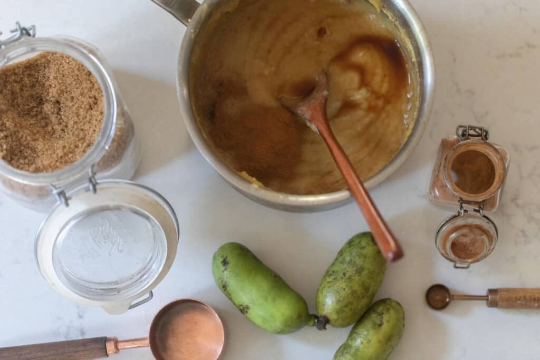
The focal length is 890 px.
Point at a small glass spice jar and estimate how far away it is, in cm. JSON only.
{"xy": [468, 192], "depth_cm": 63.4}
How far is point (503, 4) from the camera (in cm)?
66.5
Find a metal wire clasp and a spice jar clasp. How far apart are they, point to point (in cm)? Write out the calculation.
Metal wire clasp: pixel (64, 195), depth ≈ 55.9 cm
Spice jar clasp: pixel (472, 132), depth ≈ 64.4 cm
Gap in the image plane ≈ 27.9 cm
Depth gap = 64.4 - 55.9 = 8.5 cm
Straight-line distance = sqrt(gap in the image plane^2 + depth gap^2) = sqrt(27.9^2 + 8.5^2) = 29.2 cm
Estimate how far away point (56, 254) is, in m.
0.59
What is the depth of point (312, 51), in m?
0.64
